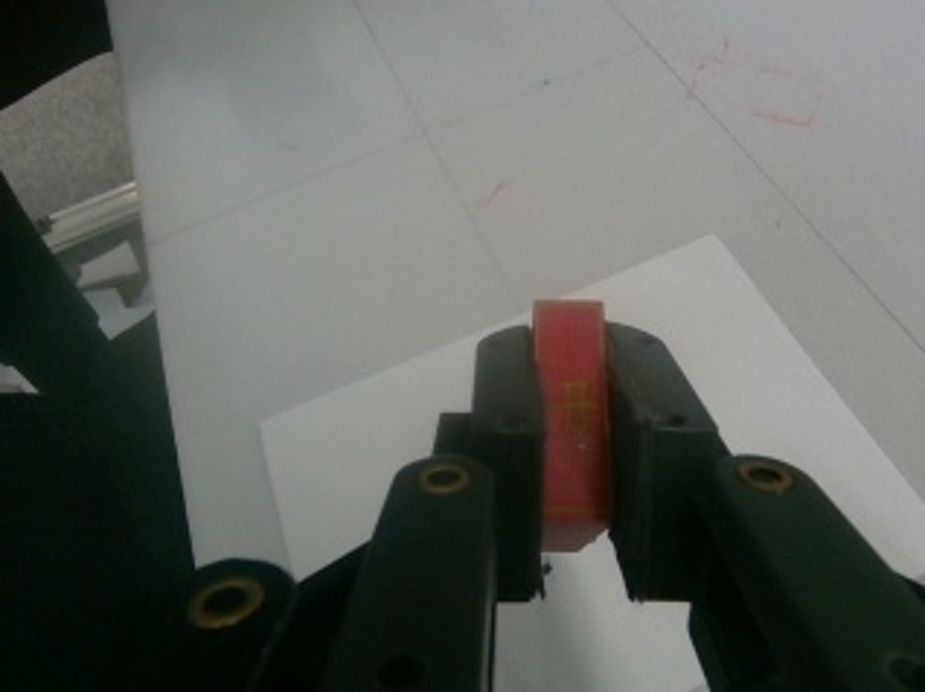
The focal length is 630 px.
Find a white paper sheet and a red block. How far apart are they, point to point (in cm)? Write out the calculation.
White paper sheet: at (580, 641), depth ~ 14.5 cm
Red block: at (571, 347), depth ~ 10.0 cm
Offset in the image plane ~ 6.8 cm
Depth offset = 14.5 - 10.0 = 4.5 cm
Straight-line distance = sqrt(offset in the image plane**2 + depth offset**2) = sqrt(6.8**2 + 4.5**2) = 8.2 cm
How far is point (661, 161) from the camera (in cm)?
21.1
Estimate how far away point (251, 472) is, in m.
0.175
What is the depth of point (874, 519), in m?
0.149
